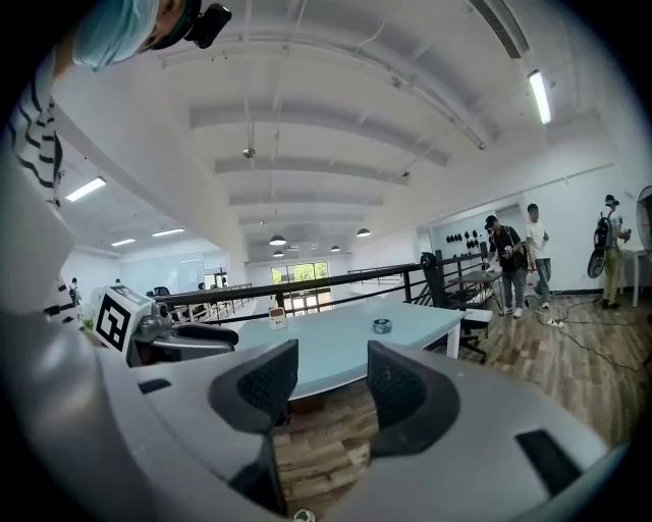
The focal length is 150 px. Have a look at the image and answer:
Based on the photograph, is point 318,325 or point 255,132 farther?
point 255,132

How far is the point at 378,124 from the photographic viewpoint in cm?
237.5

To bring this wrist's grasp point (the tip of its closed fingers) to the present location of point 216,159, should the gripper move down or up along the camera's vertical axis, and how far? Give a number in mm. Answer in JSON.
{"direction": "up", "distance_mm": 2462}

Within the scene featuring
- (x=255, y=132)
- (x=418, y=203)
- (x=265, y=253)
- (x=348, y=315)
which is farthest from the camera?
(x=265, y=253)

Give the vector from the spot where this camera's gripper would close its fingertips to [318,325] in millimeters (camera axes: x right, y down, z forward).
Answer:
(-60, 323, 796)

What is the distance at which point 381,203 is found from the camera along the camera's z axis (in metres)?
6.110

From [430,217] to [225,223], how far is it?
6.417 metres

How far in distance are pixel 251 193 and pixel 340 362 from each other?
510.5 centimetres

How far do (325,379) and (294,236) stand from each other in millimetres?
6740

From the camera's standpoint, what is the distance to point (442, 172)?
3.548 m

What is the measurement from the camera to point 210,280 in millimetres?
4720

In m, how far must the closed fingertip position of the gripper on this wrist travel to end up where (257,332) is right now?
0.921

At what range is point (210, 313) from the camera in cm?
329.8

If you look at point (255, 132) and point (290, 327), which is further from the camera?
point (255, 132)

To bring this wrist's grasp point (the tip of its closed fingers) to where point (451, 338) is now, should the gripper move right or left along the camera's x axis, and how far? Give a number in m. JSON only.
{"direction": "right", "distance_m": 0.686}

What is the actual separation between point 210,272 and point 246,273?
153.3 centimetres

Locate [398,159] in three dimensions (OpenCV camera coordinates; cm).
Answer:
(191.2, -288.6, 353.4)

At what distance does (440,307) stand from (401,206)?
4917mm

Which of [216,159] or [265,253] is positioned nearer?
[216,159]

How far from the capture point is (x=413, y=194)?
4.665 metres

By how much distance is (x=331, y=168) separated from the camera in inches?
148.47

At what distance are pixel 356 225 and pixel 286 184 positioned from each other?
420.9 centimetres

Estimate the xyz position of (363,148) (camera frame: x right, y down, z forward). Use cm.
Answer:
(81.6, -279.9, 314.3)

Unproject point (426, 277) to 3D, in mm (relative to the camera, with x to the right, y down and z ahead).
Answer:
(971, 134, 1387)

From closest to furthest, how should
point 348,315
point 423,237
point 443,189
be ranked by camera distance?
point 348,315 → point 443,189 → point 423,237

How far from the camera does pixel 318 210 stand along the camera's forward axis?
5846 millimetres

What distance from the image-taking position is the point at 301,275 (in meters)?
6.763
